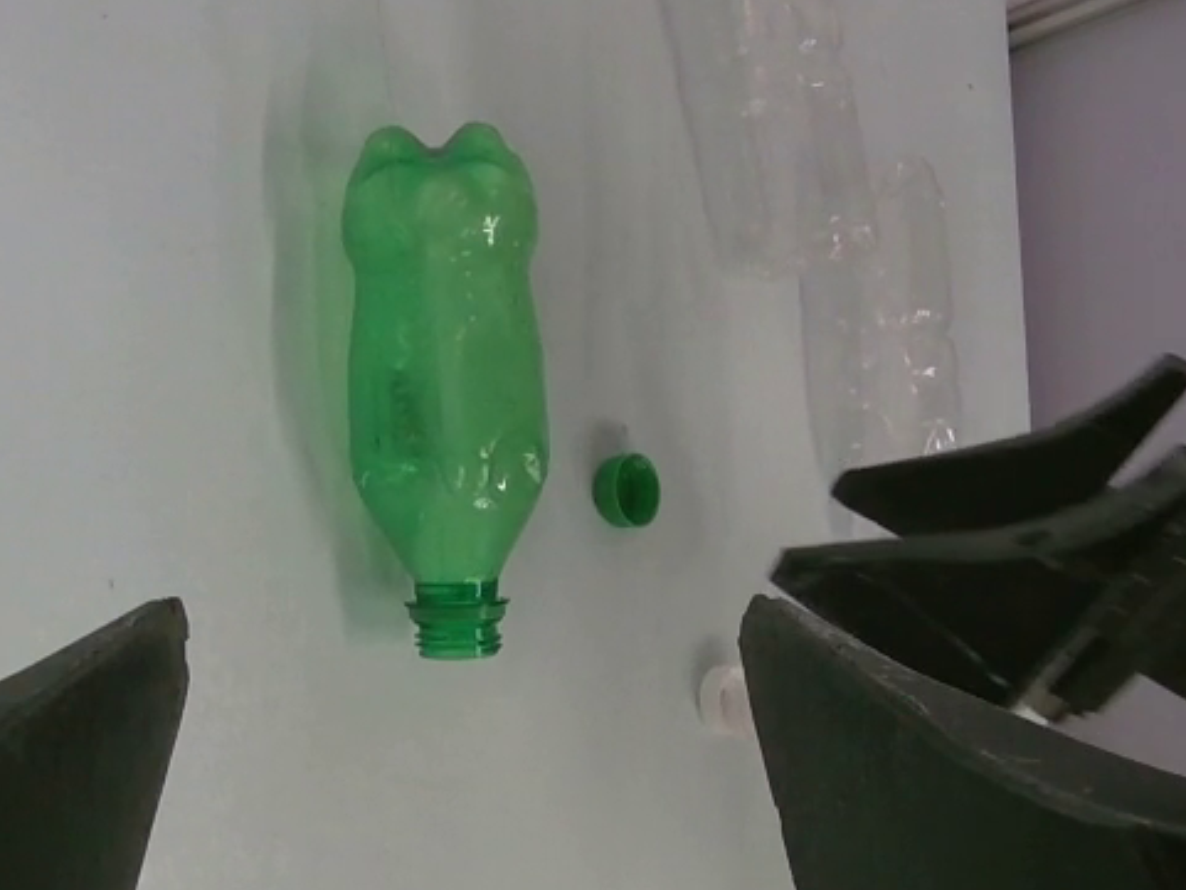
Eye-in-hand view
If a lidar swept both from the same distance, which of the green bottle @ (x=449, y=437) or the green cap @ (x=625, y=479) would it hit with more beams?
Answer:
the green bottle
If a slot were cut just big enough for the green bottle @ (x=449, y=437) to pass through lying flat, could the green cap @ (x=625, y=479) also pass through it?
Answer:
yes
